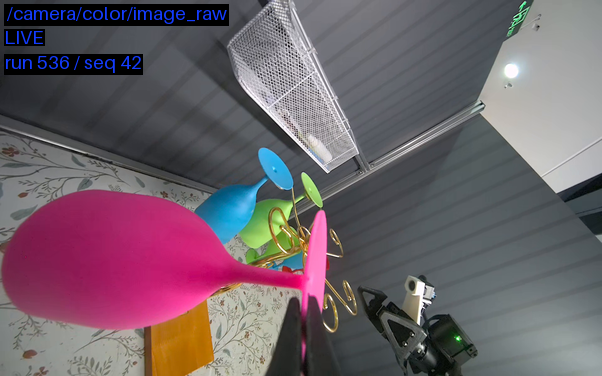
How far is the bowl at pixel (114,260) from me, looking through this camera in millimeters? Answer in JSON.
{"value_mm": 105}
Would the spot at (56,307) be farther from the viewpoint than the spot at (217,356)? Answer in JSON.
{"value": false}
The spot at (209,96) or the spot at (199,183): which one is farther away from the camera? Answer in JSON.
{"value": "spot at (199,183)"}
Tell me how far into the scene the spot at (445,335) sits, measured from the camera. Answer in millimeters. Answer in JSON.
{"value_mm": 445}
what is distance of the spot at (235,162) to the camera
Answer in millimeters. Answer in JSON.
{"value_mm": 665}
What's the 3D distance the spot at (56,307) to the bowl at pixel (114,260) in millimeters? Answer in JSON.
{"value_mm": 37}
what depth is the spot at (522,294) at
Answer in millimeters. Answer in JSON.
{"value_mm": 665}
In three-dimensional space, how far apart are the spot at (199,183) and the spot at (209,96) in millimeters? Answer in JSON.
{"value_mm": 295}
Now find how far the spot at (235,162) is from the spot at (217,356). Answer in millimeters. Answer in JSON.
{"value_mm": 465}
